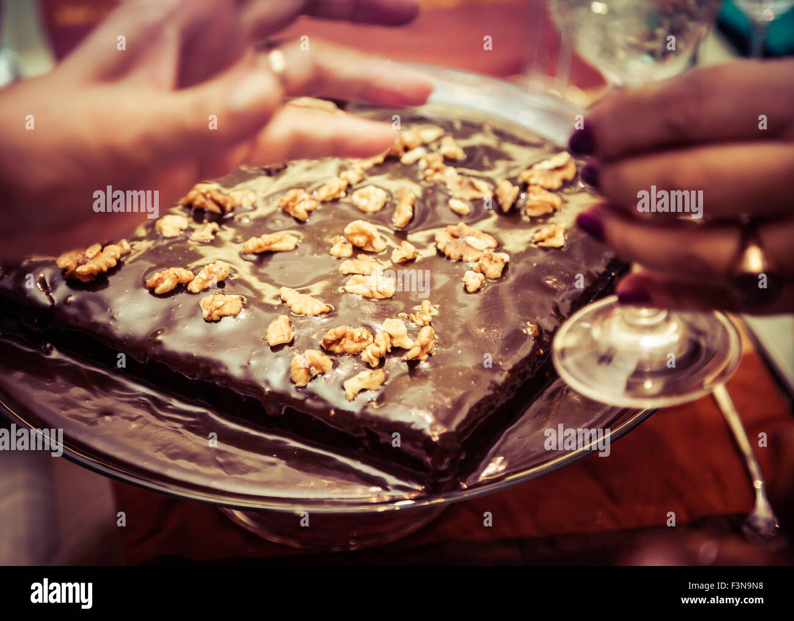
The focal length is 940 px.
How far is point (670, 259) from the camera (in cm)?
28.7
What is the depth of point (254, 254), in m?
0.430
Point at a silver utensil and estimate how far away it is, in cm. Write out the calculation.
Position in the image: (762, 507)
Opposite edges: (722, 383), (769, 538)
Size in the image = √((769 - 722)² + (538 - 383)²) = 162 px
Actual size ≈ 7.1 cm
Distance = focal length · actual size / size in the image = 940 · 7.1 / 162 = 41.2 cm
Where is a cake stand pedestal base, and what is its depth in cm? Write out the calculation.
Position in the image: (333, 526)
Opposite edges: (232, 520), (443, 510)
Size in the image = √((443 - 232)² + (520 - 510)²) = 211 px
Actual size ≈ 9.2 cm
Distance = focal length · actual size / size in the image = 940 · 9.2 / 211 = 41.0 cm
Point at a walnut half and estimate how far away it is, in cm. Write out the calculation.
Position in the image: (91, 261)
Opposite edges: (61, 268), (130, 248)
Size in the image = √((130 - 61)² + (268 - 248)²) = 72 px
Actual size ≈ 3.2 cm
Distance = focal length · actual size / size in the image = 940 · 3.2 / 72 = 41.8 cm
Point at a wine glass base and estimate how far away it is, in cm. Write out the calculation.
Position in the image: (644, 354)
Opposite edges: (552, 353), (739, 356)
Size in the image = √((739 - 552)² + (356 - 353)²) = 187 px
Actual size ≈ 7.1 cm
Distance = focal length · actual size / size in the image = 940 · 7.1 / 187 = 35.7 cm
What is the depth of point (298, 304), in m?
0.400
